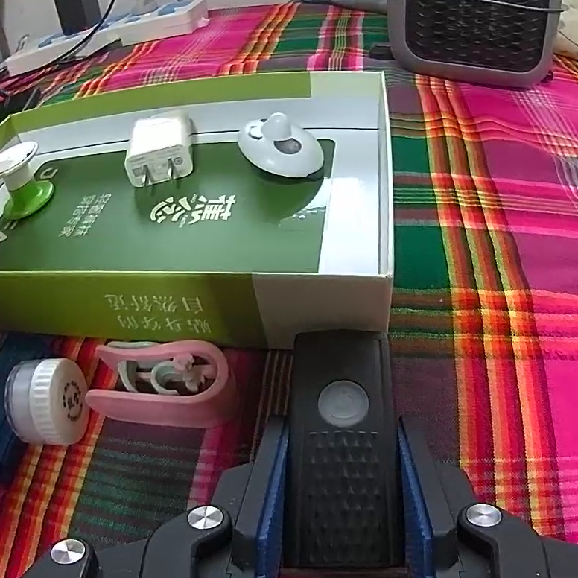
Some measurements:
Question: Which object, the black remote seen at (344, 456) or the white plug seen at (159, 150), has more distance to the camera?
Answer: white plug

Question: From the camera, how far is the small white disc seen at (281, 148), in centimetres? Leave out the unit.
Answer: 18.9

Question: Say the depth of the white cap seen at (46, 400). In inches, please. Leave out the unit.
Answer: 4.3

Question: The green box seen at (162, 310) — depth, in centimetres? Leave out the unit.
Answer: 13.3

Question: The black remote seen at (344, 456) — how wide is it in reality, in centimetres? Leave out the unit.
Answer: 2.6

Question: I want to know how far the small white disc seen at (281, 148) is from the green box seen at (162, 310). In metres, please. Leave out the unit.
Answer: 0.095

